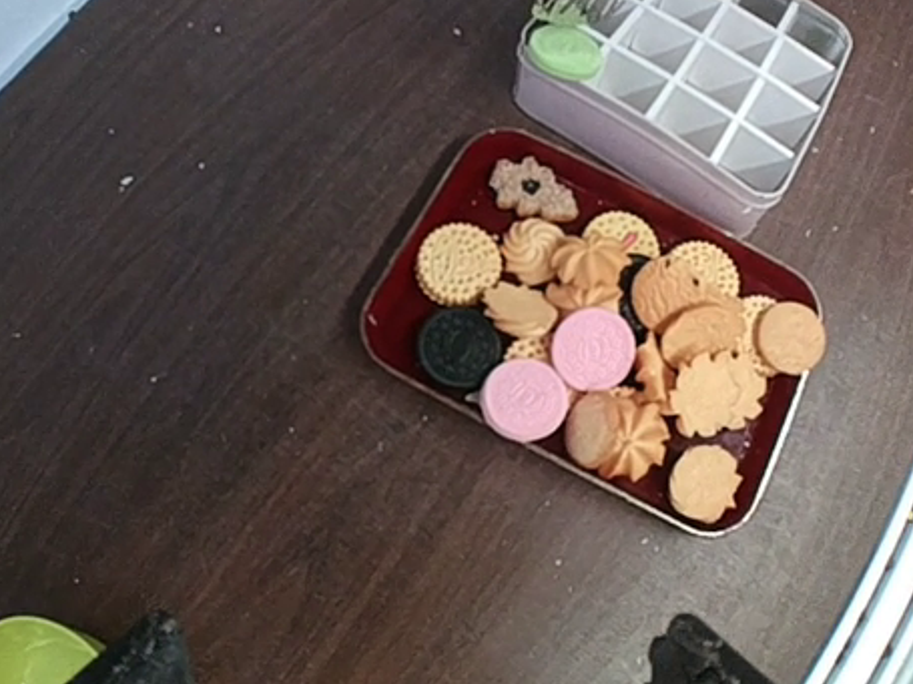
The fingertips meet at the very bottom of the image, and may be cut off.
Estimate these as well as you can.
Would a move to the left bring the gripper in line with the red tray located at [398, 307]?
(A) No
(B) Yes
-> B
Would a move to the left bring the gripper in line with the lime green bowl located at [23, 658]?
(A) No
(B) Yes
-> B
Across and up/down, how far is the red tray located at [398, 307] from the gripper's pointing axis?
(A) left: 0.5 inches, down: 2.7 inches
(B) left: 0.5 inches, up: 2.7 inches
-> A
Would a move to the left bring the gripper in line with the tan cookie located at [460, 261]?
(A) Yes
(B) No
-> B
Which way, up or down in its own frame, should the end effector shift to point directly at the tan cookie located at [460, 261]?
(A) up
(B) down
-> B
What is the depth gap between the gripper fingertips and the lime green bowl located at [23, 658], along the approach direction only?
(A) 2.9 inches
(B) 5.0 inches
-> B
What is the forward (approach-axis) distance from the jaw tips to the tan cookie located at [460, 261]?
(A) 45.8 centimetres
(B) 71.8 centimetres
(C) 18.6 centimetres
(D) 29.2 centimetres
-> D
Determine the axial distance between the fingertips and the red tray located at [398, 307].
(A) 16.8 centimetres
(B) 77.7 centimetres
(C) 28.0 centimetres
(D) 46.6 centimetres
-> C
